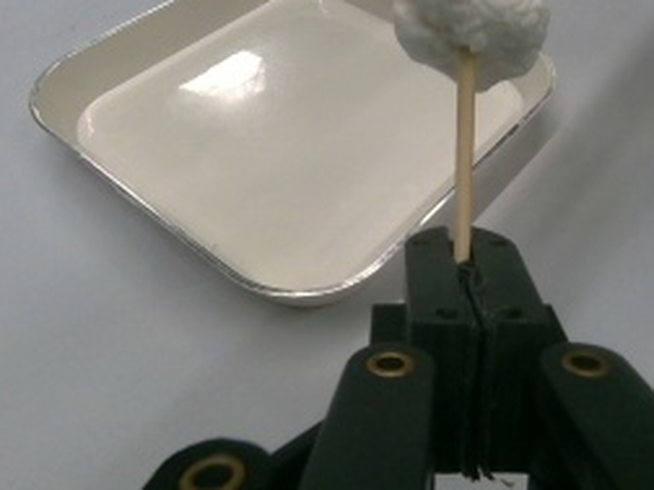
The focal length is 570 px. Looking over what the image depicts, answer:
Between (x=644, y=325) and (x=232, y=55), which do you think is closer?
(x=644, y=325)

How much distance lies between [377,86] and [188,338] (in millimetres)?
124

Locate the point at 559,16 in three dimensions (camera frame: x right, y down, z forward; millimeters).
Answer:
(111, -109, 256)

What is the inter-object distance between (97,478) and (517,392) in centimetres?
11.5

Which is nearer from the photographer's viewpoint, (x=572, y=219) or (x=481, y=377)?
(x=481, y=377)

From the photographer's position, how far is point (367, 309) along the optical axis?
169 millimetres

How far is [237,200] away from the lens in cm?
19.6

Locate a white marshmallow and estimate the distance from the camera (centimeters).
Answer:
(471, 9), 9.3 centimeters

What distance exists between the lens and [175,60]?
0.244 metres

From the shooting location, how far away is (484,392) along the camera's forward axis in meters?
0.079

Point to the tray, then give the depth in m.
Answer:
[110, 53], 0.229 m

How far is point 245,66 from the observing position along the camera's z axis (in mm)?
240

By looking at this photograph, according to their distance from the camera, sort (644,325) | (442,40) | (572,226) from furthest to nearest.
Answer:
1. (572,226)
2. (644,325)
3. (442,40)

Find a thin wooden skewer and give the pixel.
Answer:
[465, 177]

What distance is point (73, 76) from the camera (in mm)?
221

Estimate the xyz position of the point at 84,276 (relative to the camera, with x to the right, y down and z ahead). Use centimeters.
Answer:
(-7.4, 1.0, 18.4)

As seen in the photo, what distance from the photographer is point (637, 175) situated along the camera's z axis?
19.4cm

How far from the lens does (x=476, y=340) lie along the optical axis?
0.079 metres

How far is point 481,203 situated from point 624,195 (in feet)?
0.171

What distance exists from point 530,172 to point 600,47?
0.295ft
